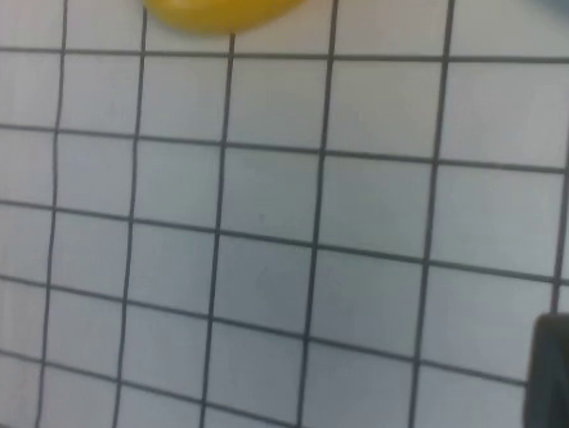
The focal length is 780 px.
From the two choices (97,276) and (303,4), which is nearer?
(303,4)

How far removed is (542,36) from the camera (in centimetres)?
29.1

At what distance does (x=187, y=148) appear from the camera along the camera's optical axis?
36.6 centimetres

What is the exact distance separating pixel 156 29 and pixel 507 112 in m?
0.171

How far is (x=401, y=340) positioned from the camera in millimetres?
316

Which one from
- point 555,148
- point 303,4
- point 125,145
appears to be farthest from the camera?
point 125,145

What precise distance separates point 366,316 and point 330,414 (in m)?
0.046

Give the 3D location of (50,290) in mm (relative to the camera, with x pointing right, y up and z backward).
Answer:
(-121, -40, -407)

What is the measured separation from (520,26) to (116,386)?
24.9 cm

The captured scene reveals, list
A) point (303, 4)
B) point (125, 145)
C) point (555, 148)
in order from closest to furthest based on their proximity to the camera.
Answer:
point (555, 148) → point (303, 4) → point (125, 145)

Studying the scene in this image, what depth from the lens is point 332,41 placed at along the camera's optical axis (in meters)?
0.329

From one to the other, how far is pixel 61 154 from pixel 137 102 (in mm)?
54

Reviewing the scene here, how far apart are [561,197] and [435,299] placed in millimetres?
62

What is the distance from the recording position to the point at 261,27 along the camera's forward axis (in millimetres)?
345

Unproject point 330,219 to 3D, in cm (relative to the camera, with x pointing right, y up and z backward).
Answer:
(1.9, -0.2, -33.1)

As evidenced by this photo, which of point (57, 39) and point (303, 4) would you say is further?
point (57, 39)

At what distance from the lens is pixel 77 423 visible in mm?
399

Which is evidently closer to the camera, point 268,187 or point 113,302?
point 268,187

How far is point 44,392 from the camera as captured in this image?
409mm

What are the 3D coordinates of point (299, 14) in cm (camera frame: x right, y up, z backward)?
(0.6, 8.5, -33.8)

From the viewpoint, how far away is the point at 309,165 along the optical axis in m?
0.336

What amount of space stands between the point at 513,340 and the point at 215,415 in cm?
14.2

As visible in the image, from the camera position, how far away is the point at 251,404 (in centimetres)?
35.0
